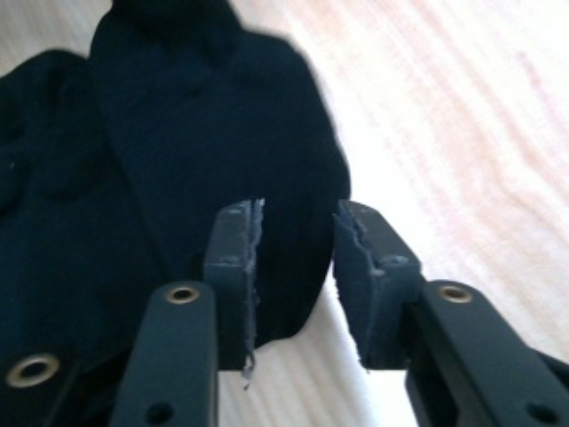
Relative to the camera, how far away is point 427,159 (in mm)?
156

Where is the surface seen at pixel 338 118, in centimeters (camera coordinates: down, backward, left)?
(-4.0, -16.4, -2.3)

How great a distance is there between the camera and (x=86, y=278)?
0.422ft

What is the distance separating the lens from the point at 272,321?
0.389 ft

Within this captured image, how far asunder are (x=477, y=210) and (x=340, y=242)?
78 millimetres

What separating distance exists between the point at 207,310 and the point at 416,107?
135mm

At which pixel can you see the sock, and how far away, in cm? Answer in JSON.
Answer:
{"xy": [200, 134], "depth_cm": 16.0}

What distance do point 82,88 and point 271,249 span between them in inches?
4.82

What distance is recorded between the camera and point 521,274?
138 mm

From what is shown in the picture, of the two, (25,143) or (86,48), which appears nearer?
(25,143)

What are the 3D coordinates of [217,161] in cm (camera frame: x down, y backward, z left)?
(-2.1, -15.3, 2.7)

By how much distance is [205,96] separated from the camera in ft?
0.548

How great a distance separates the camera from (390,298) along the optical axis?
2.95 inches

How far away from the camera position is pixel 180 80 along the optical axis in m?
0.169

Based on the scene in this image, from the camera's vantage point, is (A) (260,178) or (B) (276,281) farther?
(A) (260,178)

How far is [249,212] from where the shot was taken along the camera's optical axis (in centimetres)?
9.6

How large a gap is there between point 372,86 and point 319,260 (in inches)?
3.50

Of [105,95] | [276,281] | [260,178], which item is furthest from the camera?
[105,95]
